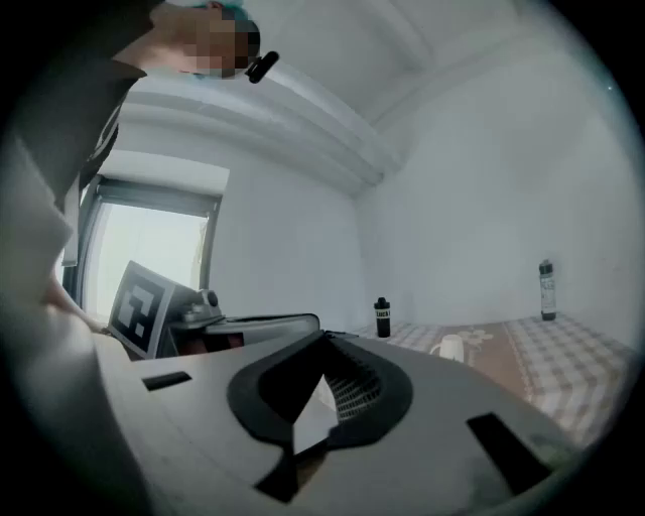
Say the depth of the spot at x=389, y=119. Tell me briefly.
The range from the camera to the spot at x=389, y=119 is 110.9 centimeters.
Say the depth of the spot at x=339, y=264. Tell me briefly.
The range from the camera to the spot at x=339, y=264 is 107.5 centimeters.
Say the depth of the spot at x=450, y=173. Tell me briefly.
The range from the camera to the spot at x=450, y=173 is 73.3 centimeters.
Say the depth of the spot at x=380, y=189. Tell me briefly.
The range from the camera to the spot at x=380, y=189 is 116.5 centimeters.
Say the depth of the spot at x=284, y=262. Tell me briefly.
The range from the camera to the spot at x=284, y=262 is 82.2 centimeters.
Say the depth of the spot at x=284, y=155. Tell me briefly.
The range from the camera to the spot at x=284, y=155 is 91.4 centimeters.
